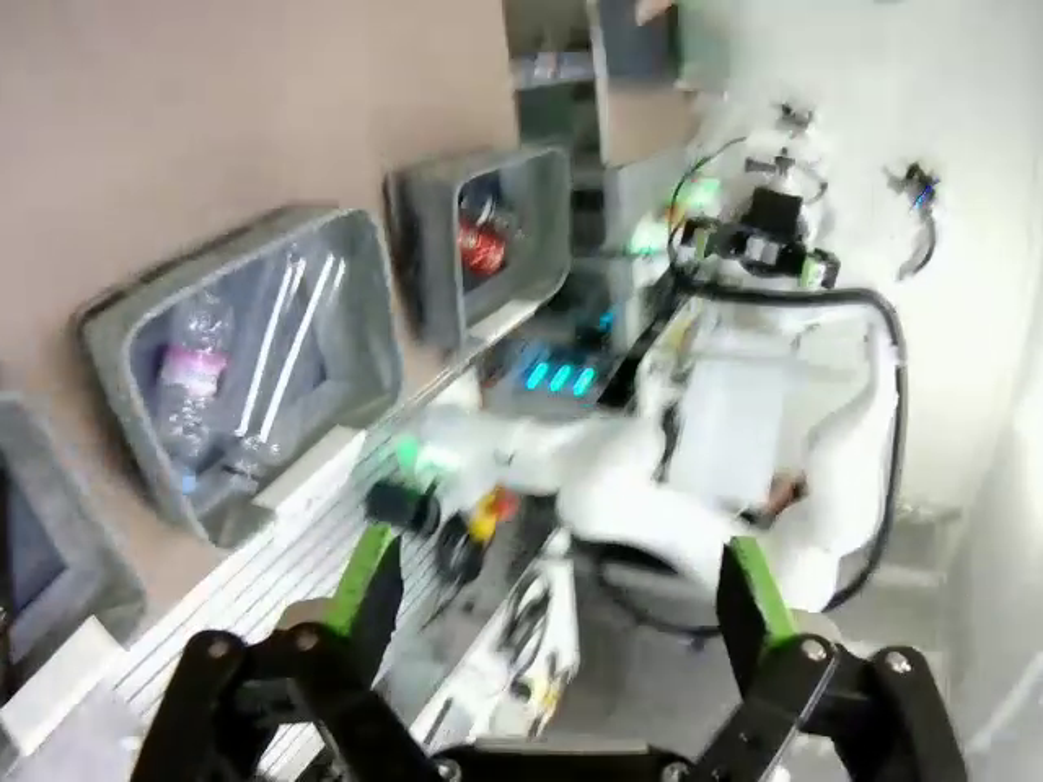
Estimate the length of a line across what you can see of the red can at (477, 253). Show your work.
True size ≈ 6.3 cm
Opposite edges: (472, 271), (486, 229)
Apparent size = sqrt((486 - 472)^2 + (271 - 229)^2) = 44 px
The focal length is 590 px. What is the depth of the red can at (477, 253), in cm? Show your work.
Distance = focal length * true size / apparent size = 590 * 6.3 / 44 = 84.5 cm
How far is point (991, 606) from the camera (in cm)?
226.8
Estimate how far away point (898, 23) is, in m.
2.108
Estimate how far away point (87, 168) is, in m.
0.355
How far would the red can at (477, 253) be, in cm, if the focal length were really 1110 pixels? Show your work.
Distance = focal length * true size / apparent size = 1110 * 6.3 / 44 = 158.9 cm
